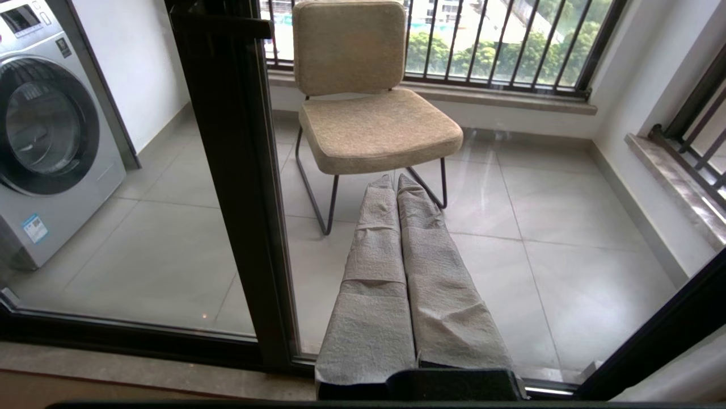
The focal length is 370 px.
Let me know whether the surface at (620, 391) is farther from the camera than 0.4 m.
yes
What is the Euclidean distance between the surface at (285, 137) and the surface at (620, 391)?
~1.9 m
distance from camera to the surface at (98, 309)?
~1.3 m
